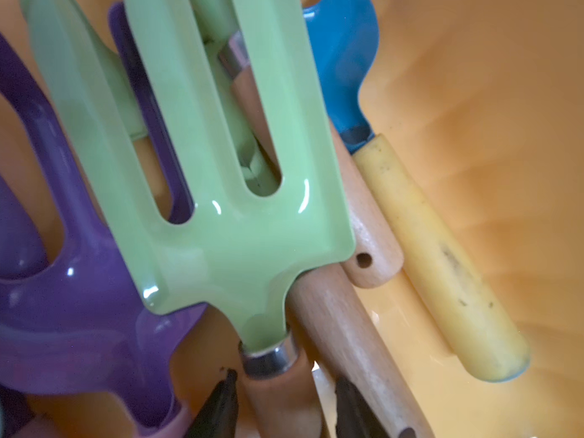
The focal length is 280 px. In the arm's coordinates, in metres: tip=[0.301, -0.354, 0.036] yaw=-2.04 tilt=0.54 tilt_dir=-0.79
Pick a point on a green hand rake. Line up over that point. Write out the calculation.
Green hand rake: at (236, 235)
Going straight down, the gripper lands at: (283, 397)
Error right in the image: about -0.016 m
Error up in the image: about 0.050 m
Image right, in the arm's axes = (cos(yaw), sin(yaw)) = (cos(-2.04), sin(-2.04)) = (-0.452, -0.892)
Image up, in the arm's axes = (-sin(yaw), cos(yaw)) = (0.892, -0.452)
Move = error right * image right + error up * image up = -0.016 * (-0.452, -0.892) + 0.050 * (0.892, -0.452) = (0.052, -0.008) m
Target = tip + move = (0.301, -0.354) + (0.052, -0.008) = (0.353, -0.362) m
Length of the move = sqrt(0.052^2 + (-0.008)^2) = 0.053 m
Lined up before the move (within 0.02 m)? 0.053 >= 0.02, so no
